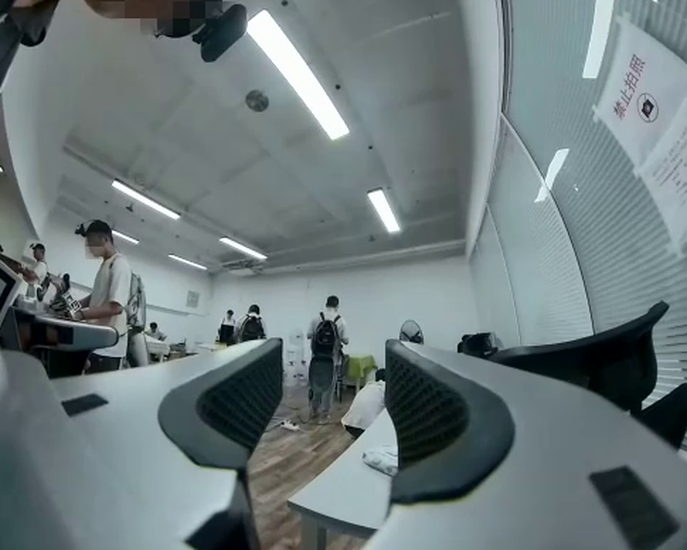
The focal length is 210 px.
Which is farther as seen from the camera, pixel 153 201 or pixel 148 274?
pixel 148 274

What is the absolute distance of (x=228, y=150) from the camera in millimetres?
2734

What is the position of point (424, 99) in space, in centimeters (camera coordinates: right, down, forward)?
(98.6, -198.8, 192.4)

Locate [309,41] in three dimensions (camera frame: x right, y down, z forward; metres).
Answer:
(-0.302, -2.241, 1.337)

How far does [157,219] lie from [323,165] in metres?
4.66

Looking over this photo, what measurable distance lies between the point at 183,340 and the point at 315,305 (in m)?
5.31

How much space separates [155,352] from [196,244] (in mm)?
3956

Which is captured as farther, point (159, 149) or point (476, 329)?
point (476, 329)

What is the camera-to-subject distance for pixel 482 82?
0.98 meters

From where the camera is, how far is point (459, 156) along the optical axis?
97.87 inches

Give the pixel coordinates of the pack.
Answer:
(381, 461)

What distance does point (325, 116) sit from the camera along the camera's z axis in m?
1.48

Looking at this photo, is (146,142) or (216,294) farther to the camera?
(216,294)

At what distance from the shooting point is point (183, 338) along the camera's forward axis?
6.56 meters

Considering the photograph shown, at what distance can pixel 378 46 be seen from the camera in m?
1.37

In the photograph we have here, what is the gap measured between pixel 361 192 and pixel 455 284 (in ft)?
8.50

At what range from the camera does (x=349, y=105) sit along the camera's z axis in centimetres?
210.5

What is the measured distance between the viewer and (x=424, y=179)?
3349mm
